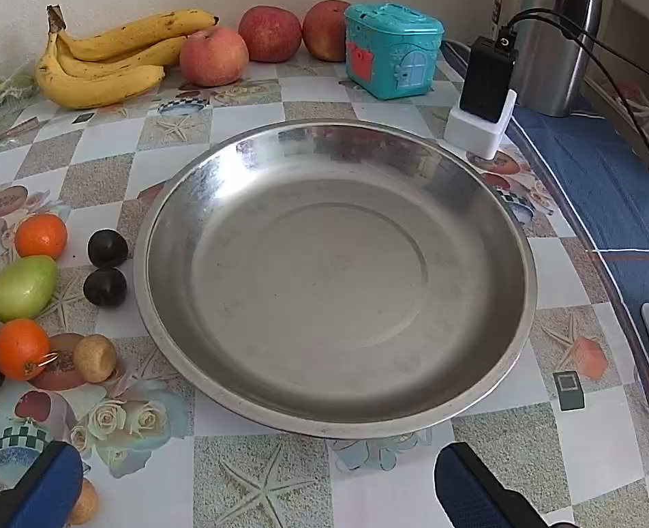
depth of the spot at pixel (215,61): 381 millimeters
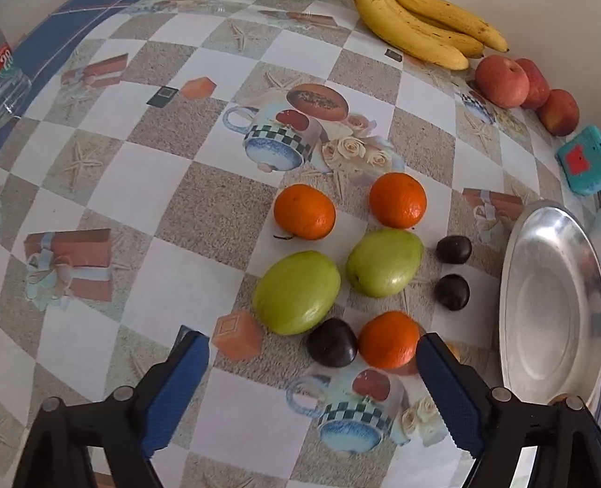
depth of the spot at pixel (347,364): 153 millimeters
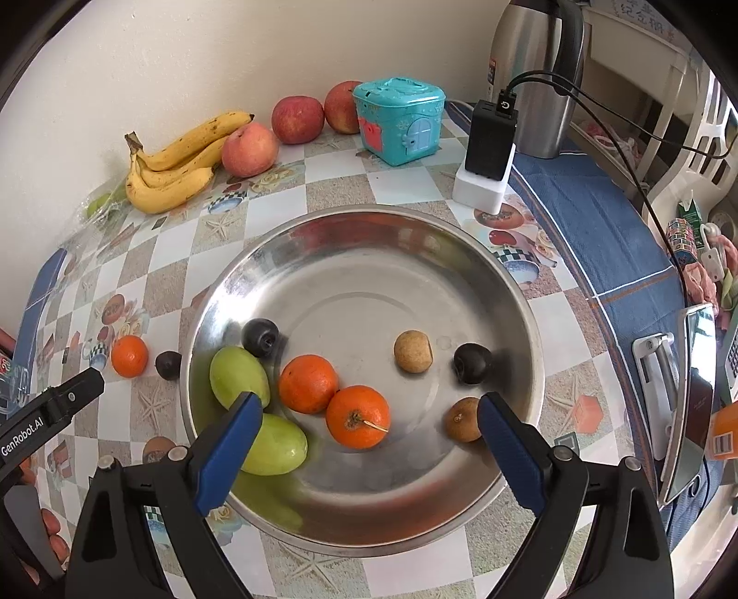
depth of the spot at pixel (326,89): 328 millimeters
